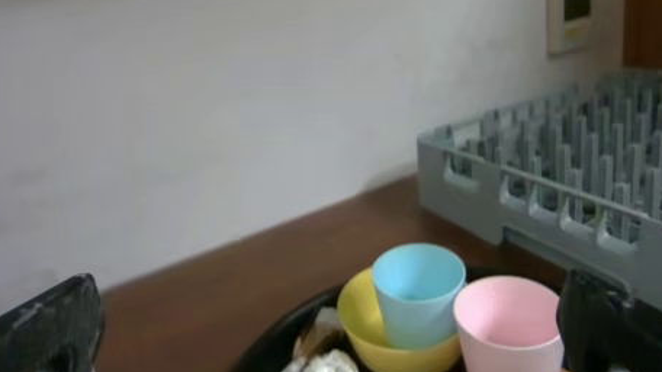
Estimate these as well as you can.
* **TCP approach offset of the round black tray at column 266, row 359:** 0.220m
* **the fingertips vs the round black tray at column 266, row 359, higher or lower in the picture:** higher
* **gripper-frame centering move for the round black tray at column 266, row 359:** left 0.061m, down 0.302m
